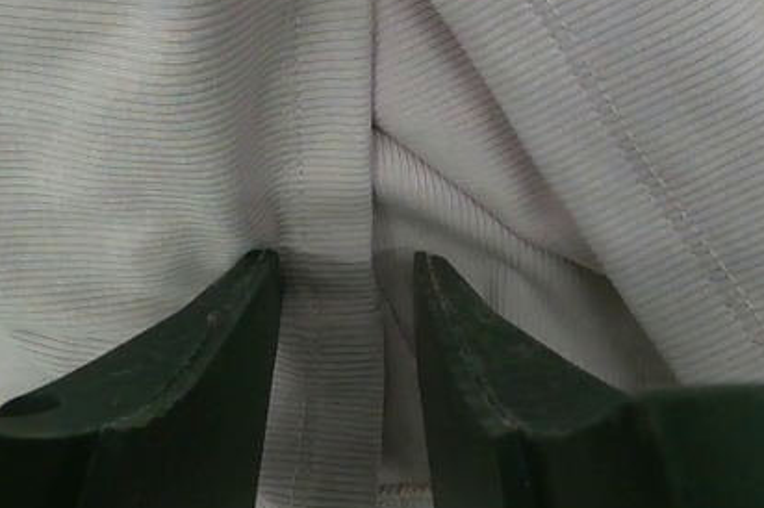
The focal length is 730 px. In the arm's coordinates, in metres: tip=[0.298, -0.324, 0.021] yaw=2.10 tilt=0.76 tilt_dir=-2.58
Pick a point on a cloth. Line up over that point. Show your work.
Cloth: pixel (581, 17)
Spot straight below the gripper: (345, 269)
Error right in the image ≈ 0.039 m
Error up in the image ≈ 0.047 m
Image right, in the arm's axes = (cos(yaw), sin(yaw)) = (cos(2.10), sin(2.10)) = (-0.505, 0.863)
Image up, in the arm's axes = (-sin(yaw), cos(yaw)) = (-0.863, -0.505)
Move = error right × image right + error up × image up = 0.039 × (-0.505, 0.863) + 0.047 × (-0.863, -0.505) = (-0.060, 0.010) m
Target = tip + move = (0.298, -0.324) + (-0.060, 0.010) = (0.238, -0.314) m
Distance to move = √((-0.060)² + 0.010²) = 0.061 m
Lined up before moving (within 0.02 m)? 0.061 ≥ 0.02, so no
